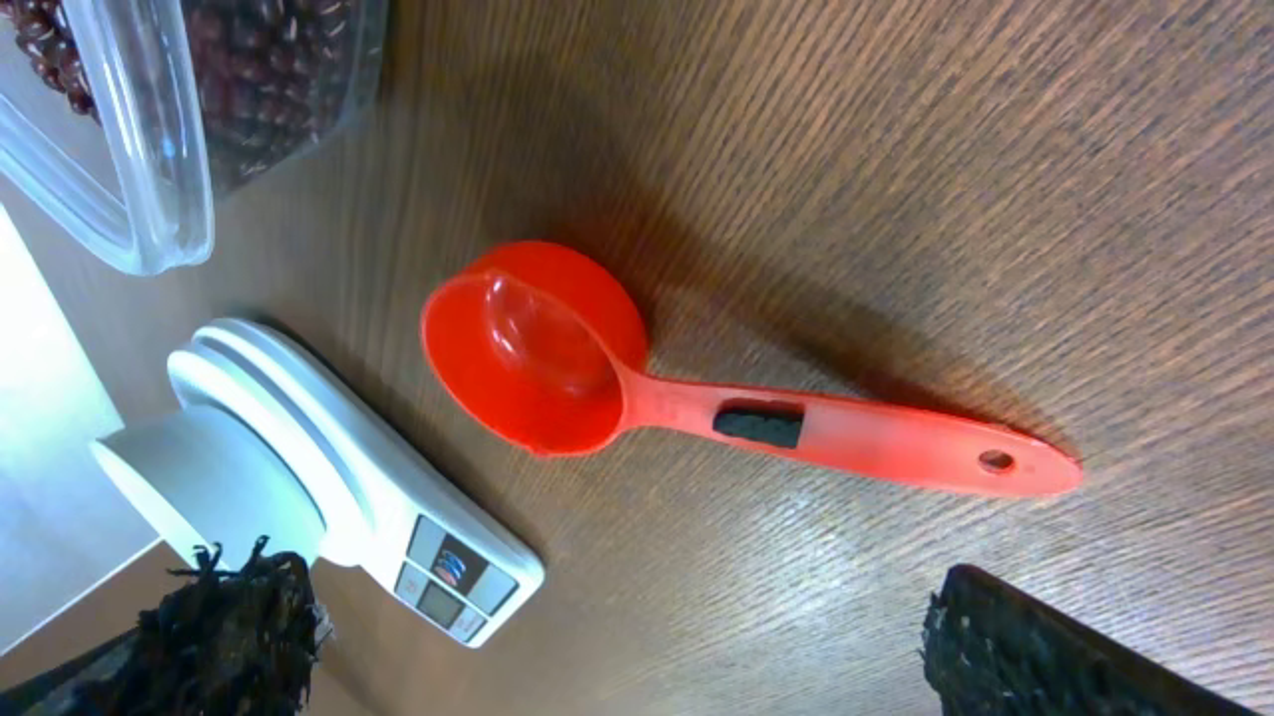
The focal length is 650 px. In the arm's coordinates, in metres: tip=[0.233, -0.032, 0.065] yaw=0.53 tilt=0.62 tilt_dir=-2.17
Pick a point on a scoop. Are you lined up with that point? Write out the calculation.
Scoop: at (532, 331)
Going straight down, the gripper lands at: (819, 331)
Gap right in the image ≈ -0.075 m
Gap up in the image ≈ -0.021 m
Image right, in the arm's axes = (cos(yaw), sin(yaw)) = (cos(0.53), sin(0.53)) = (0.863, 0.506)
Image up, in the arm's axes = (-sin(yaw), cos(yaw)) = (-0.506, 0.863)
Move = gap right × image right + gap up × image up = -0.075 × (0.863, 0.506) + (-0.021) × (-0.506, 0.863) = (-0.054, -0.056) m
Goal = tip + move = (0.233, -0.032) + (-0.054, -0.056) = (0.179, -0.088) m
Distance to move = √((-0.054)² + (-0.056)²) = 0.078 m
Lined up (within 0.02 m)? 0.078 ≥ 0.02, so no
